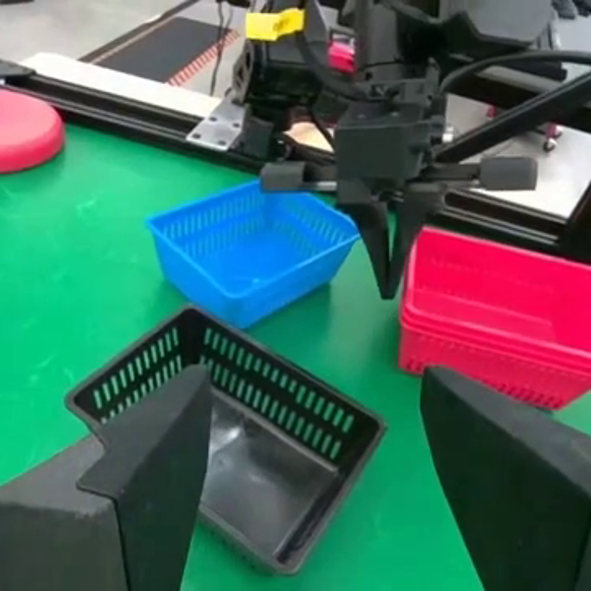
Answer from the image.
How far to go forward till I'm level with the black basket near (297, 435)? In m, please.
0.204m ahead.

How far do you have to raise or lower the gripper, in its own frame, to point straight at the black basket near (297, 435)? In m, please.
It's 0.149m down in the gripper's frame.

